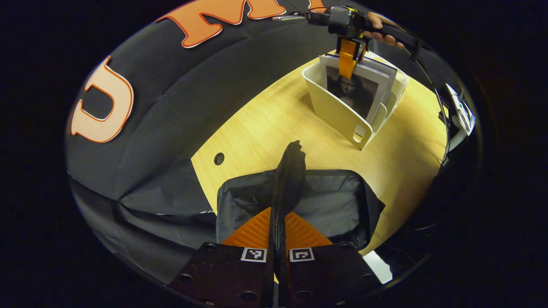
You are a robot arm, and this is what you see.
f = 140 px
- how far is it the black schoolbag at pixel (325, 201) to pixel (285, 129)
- Close to 30.1 centimeters.
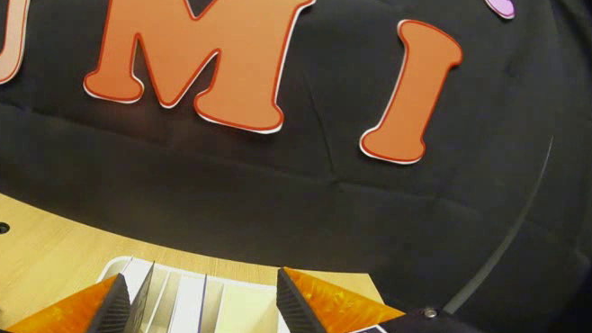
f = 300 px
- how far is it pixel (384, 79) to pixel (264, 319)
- Close to 48.0 centimeters.
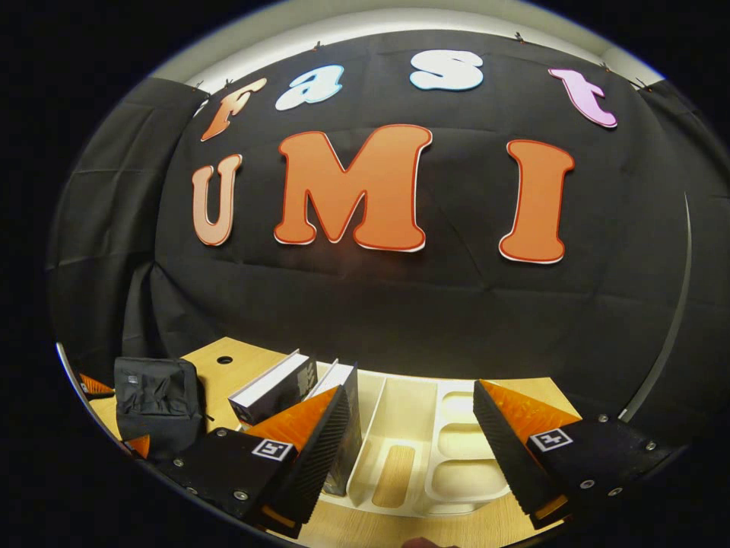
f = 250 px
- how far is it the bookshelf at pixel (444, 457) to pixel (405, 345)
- Close to 40.5 centimeters.
